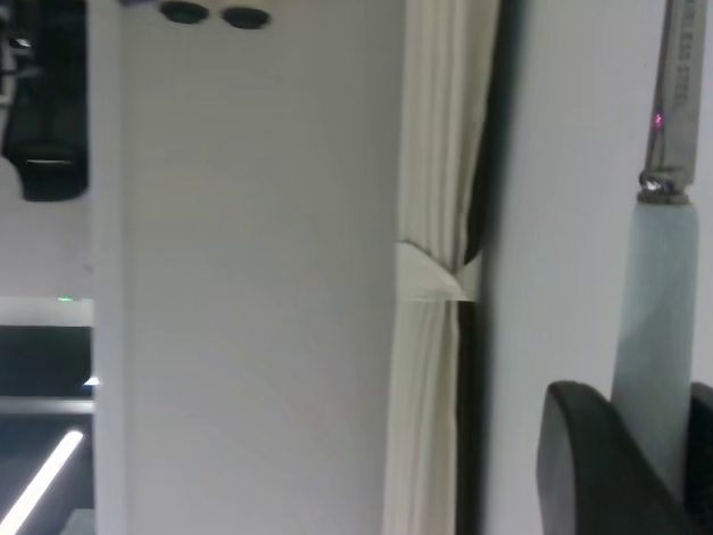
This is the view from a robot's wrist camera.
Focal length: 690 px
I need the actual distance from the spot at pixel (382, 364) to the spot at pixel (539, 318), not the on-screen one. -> 0.59 m
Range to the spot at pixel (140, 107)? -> 1.32 m
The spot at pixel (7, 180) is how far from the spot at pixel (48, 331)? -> 0.98 m
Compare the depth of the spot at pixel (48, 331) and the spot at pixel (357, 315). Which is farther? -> The spot at pixel (48, 331)
